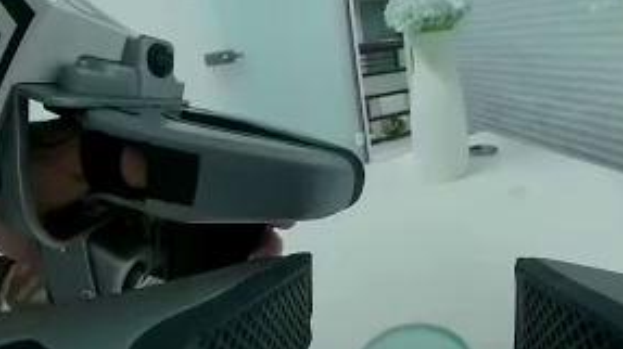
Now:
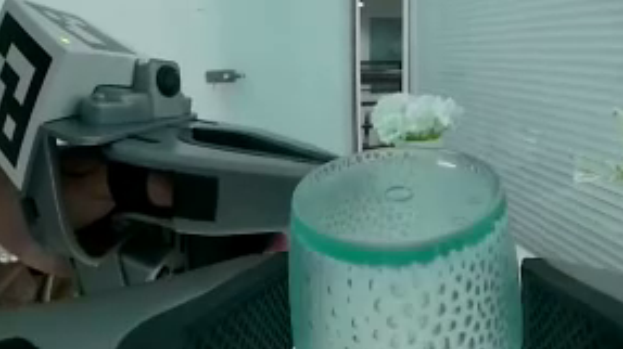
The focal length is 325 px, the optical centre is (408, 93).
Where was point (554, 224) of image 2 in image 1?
[572, 133]
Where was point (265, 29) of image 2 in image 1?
[260, 8]
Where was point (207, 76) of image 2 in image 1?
[206, 59]
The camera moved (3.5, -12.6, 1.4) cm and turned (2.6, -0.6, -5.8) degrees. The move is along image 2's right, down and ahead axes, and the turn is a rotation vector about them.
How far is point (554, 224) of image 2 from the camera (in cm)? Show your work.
Same point in image 1: (572, 133)
Lens distortion: too large to triangulate
Depth by eye: about 61.7 cm
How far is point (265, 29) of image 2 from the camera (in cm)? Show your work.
Same point in image 1: (260, 8)
Lens distortion: too large to triangulate
Depth by eye: about 182.1 cm
